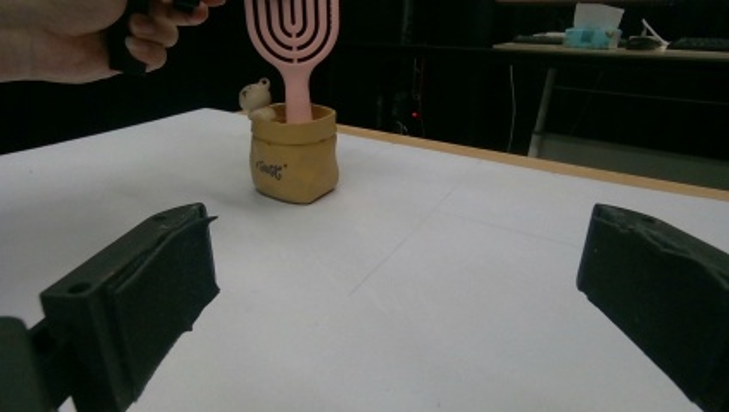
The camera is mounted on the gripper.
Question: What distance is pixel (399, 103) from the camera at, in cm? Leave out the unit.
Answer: 204

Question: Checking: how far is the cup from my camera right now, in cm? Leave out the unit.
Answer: 32

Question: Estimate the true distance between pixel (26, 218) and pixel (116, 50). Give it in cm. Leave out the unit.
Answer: 17

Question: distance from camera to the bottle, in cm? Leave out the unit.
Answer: Not in this picture

